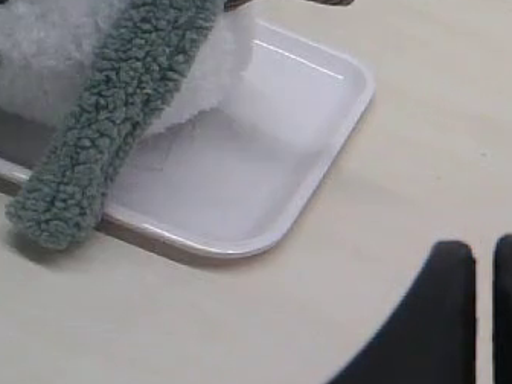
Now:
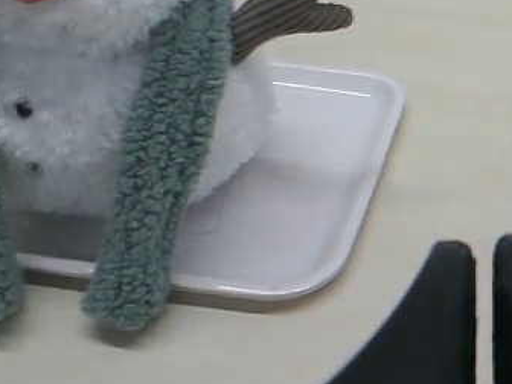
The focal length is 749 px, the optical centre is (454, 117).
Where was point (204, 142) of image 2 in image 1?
[177, 80]
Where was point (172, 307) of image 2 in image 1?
[98, 235]
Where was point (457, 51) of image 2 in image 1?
[434, 58]
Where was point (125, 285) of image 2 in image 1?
[59, 201]
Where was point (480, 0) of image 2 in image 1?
[465, 16]
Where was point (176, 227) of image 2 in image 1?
[125, 157]
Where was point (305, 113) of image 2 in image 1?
[272, 78]
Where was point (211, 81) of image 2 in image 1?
[200, 21]
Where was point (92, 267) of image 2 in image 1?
[26, 173]
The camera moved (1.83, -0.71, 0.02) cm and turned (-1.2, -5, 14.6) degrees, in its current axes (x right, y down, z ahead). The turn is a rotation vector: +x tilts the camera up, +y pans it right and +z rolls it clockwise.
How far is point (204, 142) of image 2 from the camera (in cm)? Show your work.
In image 1: (177, 80)
Lens distortion: small
Without the rotation = (177, 80) rotated by (1.2, 5, -14.6) degrees = (246, 127)
Disparity in x = 246 - 204 = 42 px
Pixels from centre = 246 - 454 = -208 px
Depth = (focal length * move right - pixels from centre * move ahead) / disparity = (749 * 1.83 - (-208) * 0.02) / 42 = (1370.67 - (-4.16)) / 42 = 1374.83 / 42 = 32.7 cm
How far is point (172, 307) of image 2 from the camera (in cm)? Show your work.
In image 1: (98, 235)
Lens distortion: small
Without the rotation = (98, 235) rotated by (1.2, 5, -14.6) degrees = (213, 290)
Disparity in x = 213 - 172 = 41 px
Pixels from centre = 213 - 454 = -241 px
Depth = (focal length * move right - pixels from centre * move ahead) / disparity = (749 * 1.83 - (-241) * 0.02) / 41 = (1370.67 - (-4.82)) / 41 = 1375.49 / 41 = 33.5 cm
